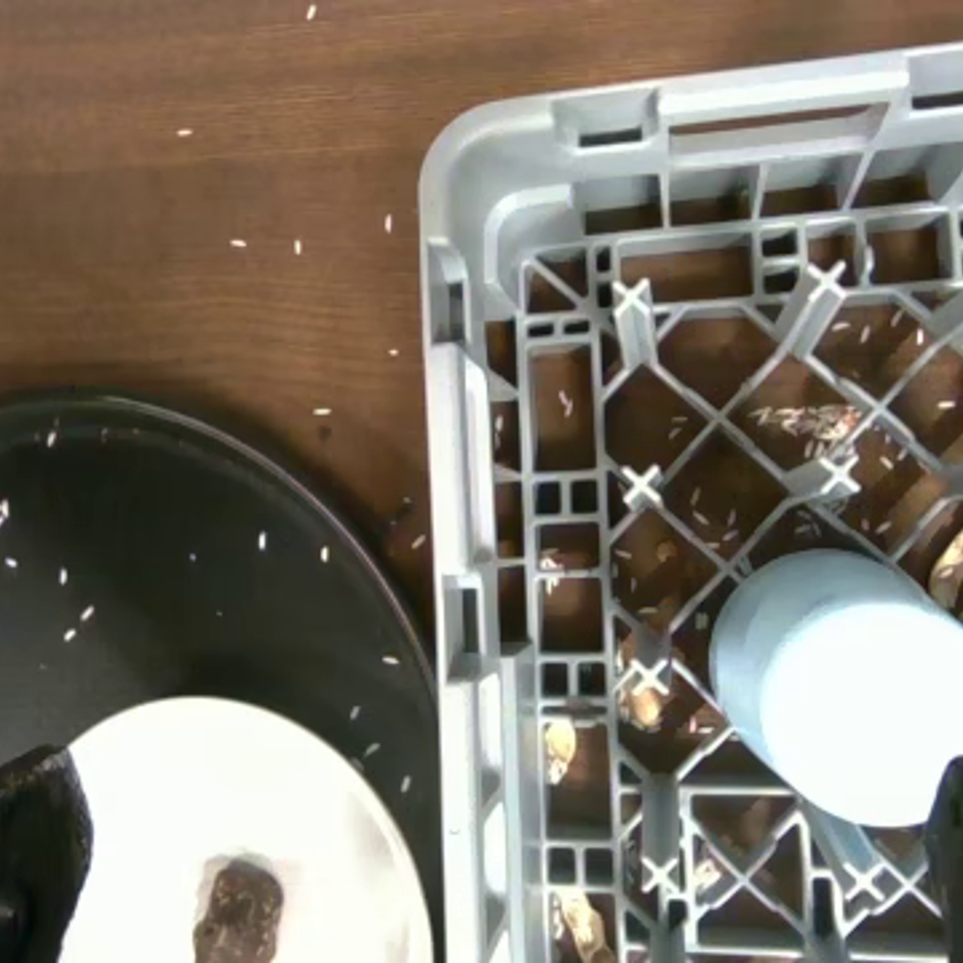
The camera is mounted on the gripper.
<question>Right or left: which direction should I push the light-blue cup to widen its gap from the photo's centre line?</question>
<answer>Right.</answer>
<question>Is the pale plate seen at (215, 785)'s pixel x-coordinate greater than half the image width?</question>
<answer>No.</answer>
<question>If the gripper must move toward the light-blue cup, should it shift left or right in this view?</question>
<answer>Right.</answer>
